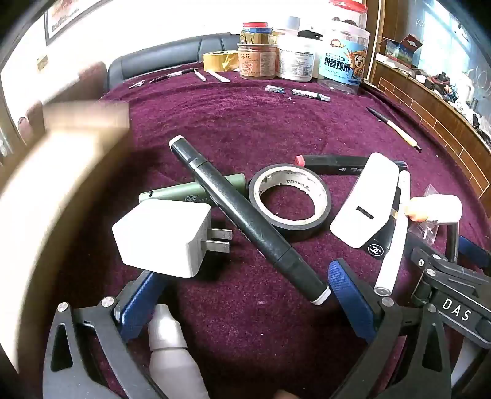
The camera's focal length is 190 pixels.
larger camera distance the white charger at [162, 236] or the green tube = The green tube
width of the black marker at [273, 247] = 1.5 centimeters
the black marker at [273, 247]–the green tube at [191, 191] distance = 6.8 centimeters
